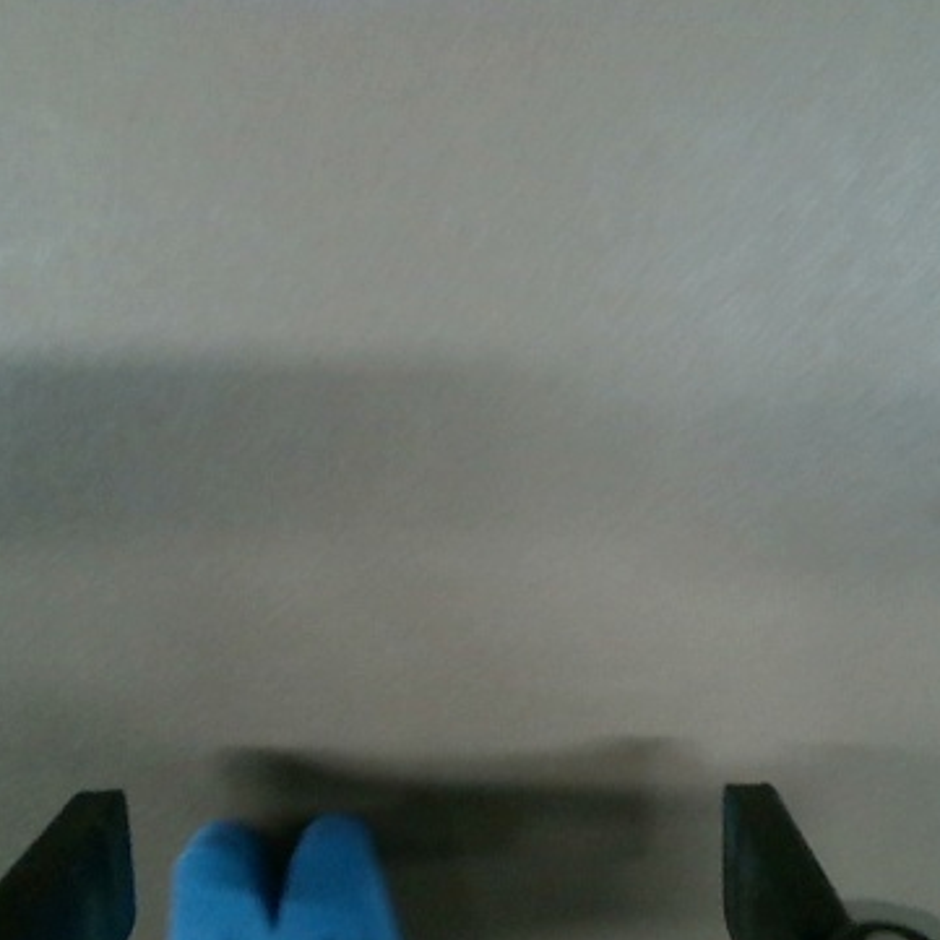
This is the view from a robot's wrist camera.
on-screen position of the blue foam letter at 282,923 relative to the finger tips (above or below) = below
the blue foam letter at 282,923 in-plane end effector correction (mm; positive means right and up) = -24, -20
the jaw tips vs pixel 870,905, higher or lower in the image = higher
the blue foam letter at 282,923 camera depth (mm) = 164
